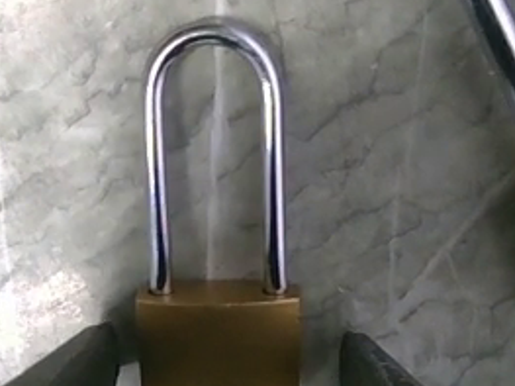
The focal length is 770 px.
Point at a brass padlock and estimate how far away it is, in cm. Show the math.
Location: (218, 339)
Endpoints: (150, 229), (282, 221)
Span in the image = √((282 − 150)² + (229 − 221)²) = 132 px
Real span ≈ 2.5 cm
Depth = focal length × real span ÷ span in the image = 770 × 2.5 ÷ 132 = 14.6 cm
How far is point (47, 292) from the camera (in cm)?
14.9
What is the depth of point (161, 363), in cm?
14.3
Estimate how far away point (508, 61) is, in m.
0.12
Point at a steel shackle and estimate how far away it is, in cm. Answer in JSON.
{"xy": [232, 34], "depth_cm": 13.0}
